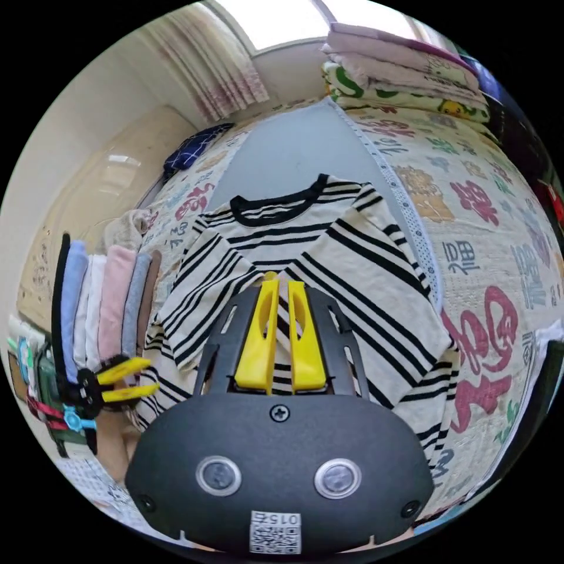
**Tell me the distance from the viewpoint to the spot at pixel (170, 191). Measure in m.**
The spot at pixel (170, 191) has a depth from the camera of 0.847 metres.

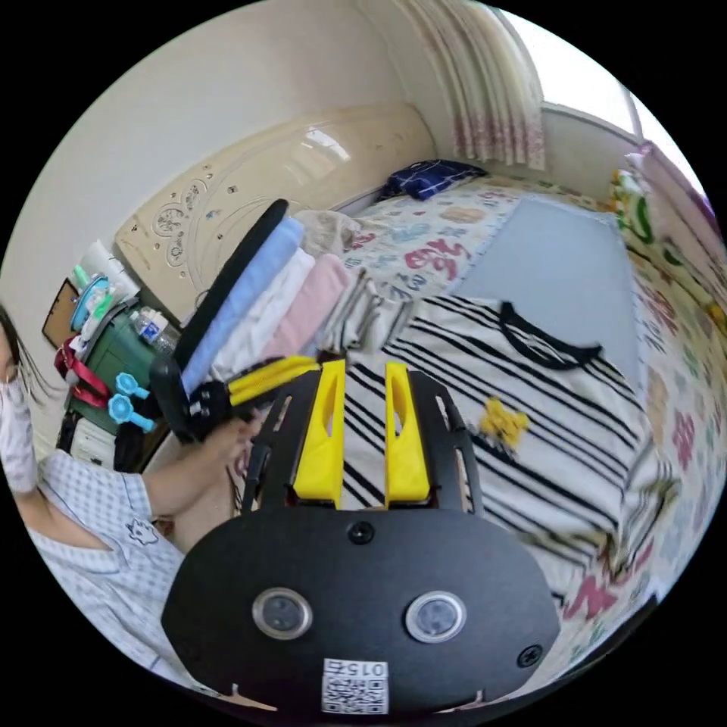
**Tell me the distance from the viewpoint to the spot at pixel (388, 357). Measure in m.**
The spot at pixel (388, 357) has a depth from the camera of 0.503 metres.

